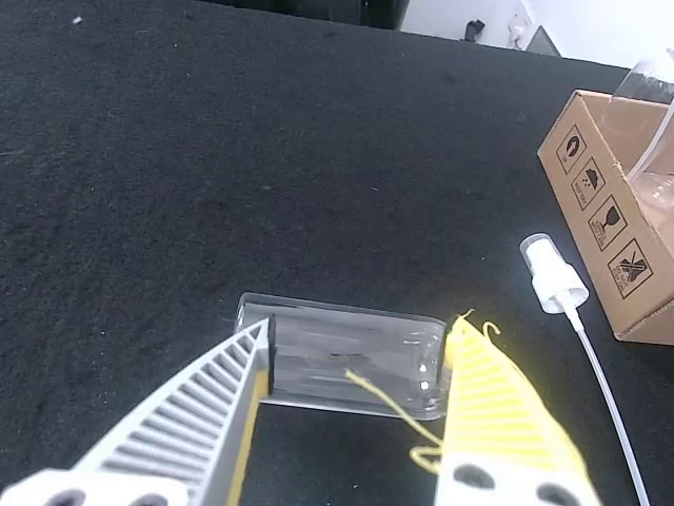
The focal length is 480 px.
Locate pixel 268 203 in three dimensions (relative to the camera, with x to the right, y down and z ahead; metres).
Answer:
(-0.032, -0.025, 0.272)

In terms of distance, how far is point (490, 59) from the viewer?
16.63 inches

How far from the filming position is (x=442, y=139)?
1.115 ft

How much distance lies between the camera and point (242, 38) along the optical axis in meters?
0.374

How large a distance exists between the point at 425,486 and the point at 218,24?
1.155 feet

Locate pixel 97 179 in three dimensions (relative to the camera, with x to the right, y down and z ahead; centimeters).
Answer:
(-12.2, -3.7, 26.0)

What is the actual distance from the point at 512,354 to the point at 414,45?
0.941ft

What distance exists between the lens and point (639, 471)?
213 millimetres

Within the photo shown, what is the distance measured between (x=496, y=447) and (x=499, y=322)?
0.171 metres

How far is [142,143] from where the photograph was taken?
11.15 inches

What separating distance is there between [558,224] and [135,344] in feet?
0.840

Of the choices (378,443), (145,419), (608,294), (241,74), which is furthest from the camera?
(241,74)

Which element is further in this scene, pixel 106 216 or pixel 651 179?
pixel 651 179

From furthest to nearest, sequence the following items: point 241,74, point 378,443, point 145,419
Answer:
point 241,74 > point 378,443 > point 145,419

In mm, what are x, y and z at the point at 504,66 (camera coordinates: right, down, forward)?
(158, -157, 419)

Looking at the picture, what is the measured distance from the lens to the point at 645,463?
21.6 cm

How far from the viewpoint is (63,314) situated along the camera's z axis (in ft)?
0.693

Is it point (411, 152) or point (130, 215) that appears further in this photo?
point (411, 152)

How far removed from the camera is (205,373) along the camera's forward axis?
99mm

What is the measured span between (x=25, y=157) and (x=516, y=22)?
1268 millimetres

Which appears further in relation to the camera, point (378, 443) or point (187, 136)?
point (187, 136)

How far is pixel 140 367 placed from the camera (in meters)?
0.203

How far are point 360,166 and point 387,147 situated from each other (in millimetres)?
30
